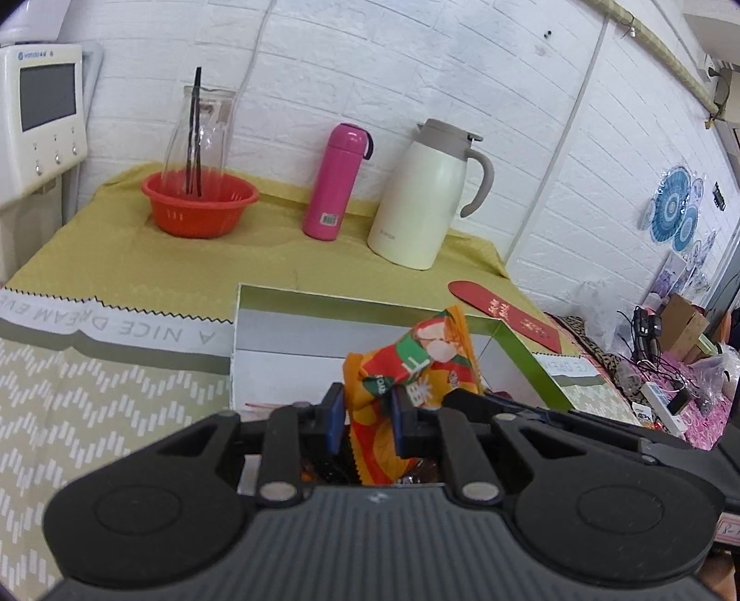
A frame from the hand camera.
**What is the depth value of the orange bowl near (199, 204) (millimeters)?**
385

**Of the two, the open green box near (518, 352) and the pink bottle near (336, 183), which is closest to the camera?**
open green box

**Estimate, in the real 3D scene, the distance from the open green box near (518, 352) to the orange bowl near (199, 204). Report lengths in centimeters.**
42.4

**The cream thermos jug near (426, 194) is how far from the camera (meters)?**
0.552

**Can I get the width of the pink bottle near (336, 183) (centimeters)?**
6.5

